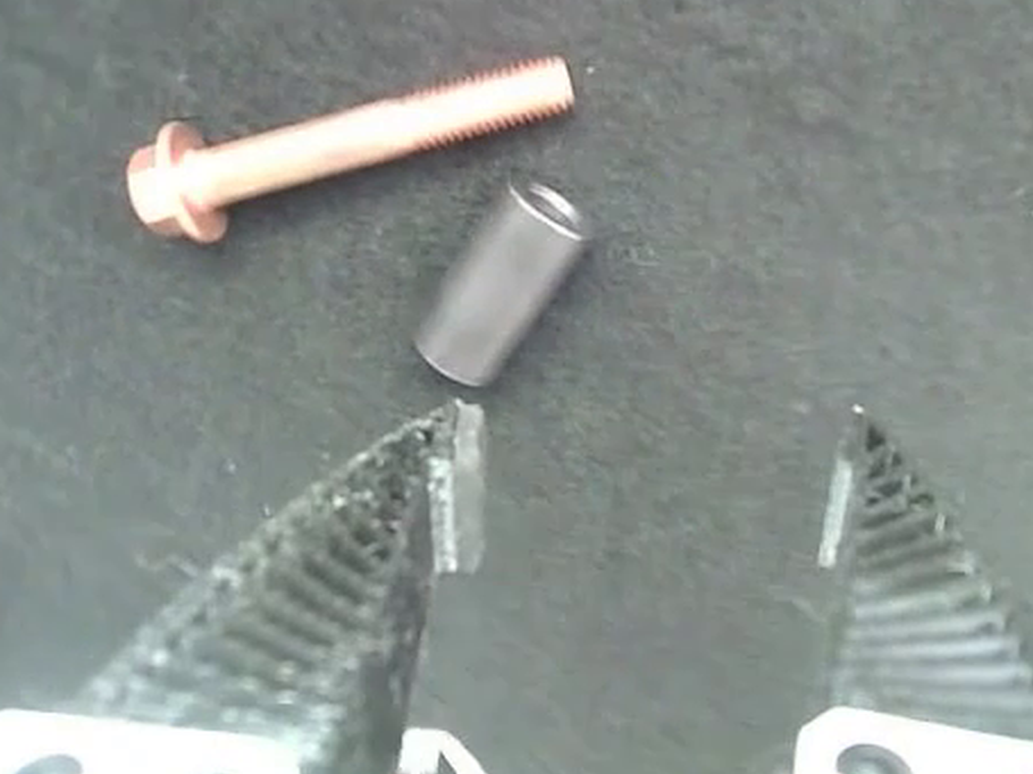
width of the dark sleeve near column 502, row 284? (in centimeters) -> 1.6 cm, roughly.
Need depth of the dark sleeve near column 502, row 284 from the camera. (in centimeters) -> Somewhere near 16.9 cm.
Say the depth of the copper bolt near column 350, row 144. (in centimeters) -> 16.7 cm, roughly.
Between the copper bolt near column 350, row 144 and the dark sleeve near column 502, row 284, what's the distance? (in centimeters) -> ~3.4 cm
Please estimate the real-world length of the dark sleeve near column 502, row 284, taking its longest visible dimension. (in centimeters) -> Best guess, 3.7 cm.
